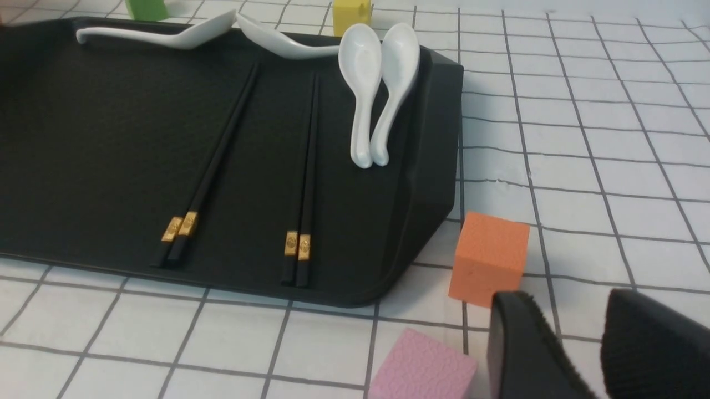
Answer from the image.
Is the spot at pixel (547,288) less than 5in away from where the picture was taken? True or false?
false
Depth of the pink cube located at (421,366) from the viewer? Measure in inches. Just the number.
9.0
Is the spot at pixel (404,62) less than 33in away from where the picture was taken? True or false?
true
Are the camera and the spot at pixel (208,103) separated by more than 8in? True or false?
true
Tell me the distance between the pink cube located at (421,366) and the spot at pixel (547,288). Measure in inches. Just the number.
4.2
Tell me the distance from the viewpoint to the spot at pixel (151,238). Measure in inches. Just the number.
12.6
